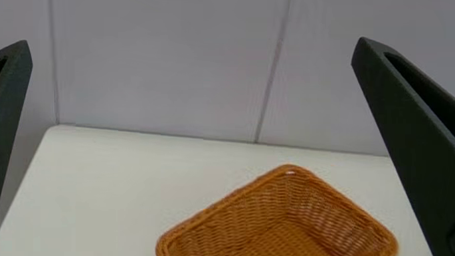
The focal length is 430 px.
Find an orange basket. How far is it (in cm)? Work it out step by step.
Position in the image: (283, 240)
Opposite edges: (167, 232), (385, 228)
Apparent size = √((385 - 167)² + (232 - 228)²) = 218 px
Actual size ≈ 30.1 cm
Distance = focal length × actual size / apparent size = 430 × 30.1 / 218 = 59.4 cm
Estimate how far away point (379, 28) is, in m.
0.715
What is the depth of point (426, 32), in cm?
71.7
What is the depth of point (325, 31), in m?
0.721
